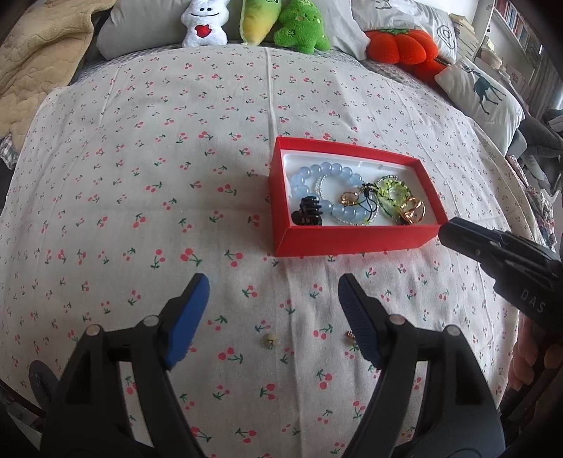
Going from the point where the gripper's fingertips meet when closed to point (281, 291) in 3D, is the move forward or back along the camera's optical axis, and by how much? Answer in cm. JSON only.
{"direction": "forward", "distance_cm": 3.7}

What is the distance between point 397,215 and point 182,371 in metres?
0.230

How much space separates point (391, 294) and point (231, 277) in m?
0.149

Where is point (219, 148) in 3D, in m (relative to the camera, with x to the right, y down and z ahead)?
(-0.059, -0.082, 0.229)

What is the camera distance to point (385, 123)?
32.3 centimetres

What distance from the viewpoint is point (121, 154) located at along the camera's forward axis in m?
0.213

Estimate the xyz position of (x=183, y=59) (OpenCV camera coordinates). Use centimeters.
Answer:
(-15.8, -29.0, 28.2)

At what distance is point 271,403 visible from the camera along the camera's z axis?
0.118m

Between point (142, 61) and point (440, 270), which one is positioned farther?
point (142, 61)

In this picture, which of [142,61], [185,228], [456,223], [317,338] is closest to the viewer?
[456,223]

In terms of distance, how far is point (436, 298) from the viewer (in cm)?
17.7

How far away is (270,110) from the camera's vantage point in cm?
28.1

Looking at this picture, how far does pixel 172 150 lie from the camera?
221 mm

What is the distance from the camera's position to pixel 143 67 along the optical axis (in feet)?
0.874

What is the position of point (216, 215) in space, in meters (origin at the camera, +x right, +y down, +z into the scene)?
(-0.049, -0.005, 0.189)

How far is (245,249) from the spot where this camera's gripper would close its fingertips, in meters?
0.055

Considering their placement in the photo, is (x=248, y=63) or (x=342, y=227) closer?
(x=342, y=227)

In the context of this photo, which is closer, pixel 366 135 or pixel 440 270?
pixel 440 270

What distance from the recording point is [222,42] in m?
0.384

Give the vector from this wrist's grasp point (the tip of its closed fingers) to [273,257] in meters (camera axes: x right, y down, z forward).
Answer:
(0.002, -0.004, 0.052)

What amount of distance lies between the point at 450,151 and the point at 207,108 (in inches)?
19.53

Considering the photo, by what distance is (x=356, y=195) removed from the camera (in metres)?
0.180

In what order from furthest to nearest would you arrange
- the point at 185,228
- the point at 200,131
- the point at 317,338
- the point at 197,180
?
the point at 200,131
the point at 197,180
the point at 185,228
the point at 317,338

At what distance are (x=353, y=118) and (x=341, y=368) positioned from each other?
33.0cm

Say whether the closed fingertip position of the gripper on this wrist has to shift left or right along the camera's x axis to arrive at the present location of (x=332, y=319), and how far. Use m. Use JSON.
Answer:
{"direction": "right", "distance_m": 0.051}

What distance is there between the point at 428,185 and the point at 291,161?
0.159m

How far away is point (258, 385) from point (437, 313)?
0.642 feet
